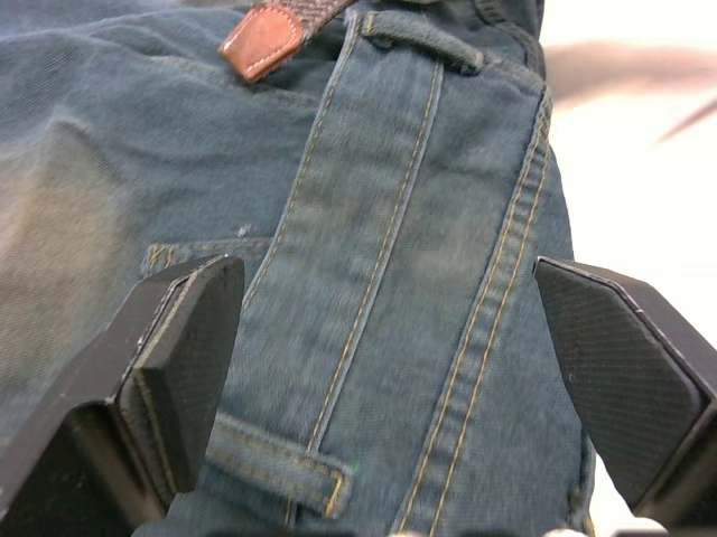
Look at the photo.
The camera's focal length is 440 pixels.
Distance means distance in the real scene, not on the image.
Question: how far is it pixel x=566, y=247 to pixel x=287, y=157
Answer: Approximately 132 millimetres.

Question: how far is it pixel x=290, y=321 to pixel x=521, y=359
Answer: Approximately 91 millimetres.

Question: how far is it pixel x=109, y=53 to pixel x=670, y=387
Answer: Approximately 232 millimetres.

